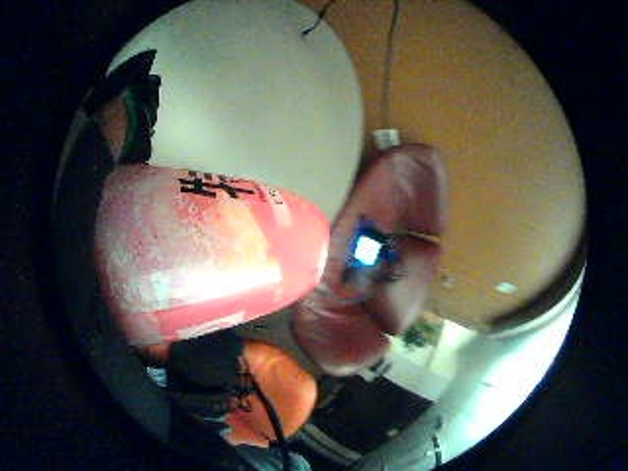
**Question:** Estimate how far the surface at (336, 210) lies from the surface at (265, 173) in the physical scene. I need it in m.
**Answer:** roughly 0.241 m

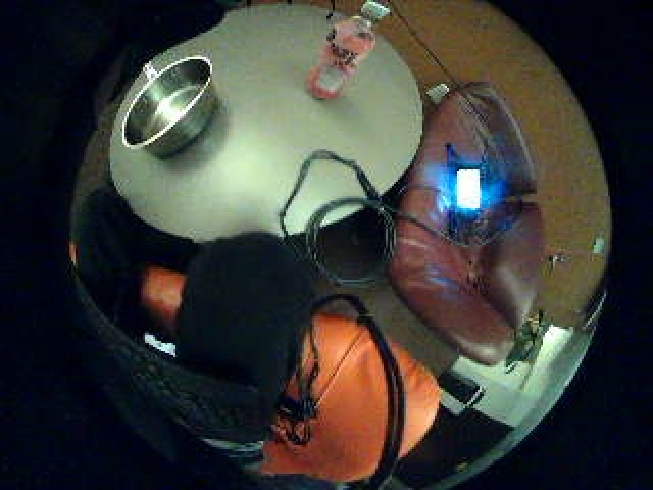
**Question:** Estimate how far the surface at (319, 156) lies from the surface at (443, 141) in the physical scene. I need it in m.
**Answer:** roughly 0.367 m

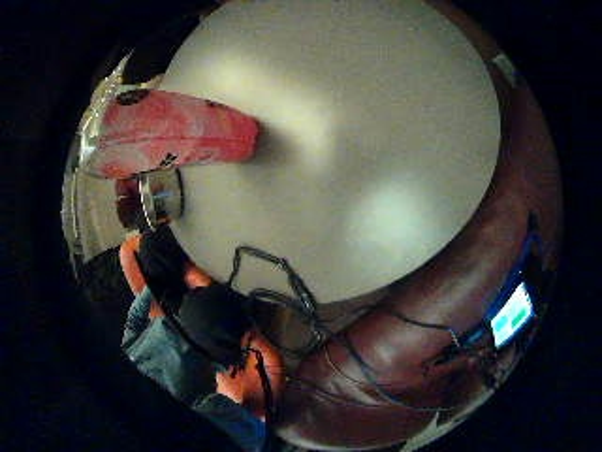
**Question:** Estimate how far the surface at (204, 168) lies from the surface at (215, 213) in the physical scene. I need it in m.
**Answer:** roughly 0.075 m

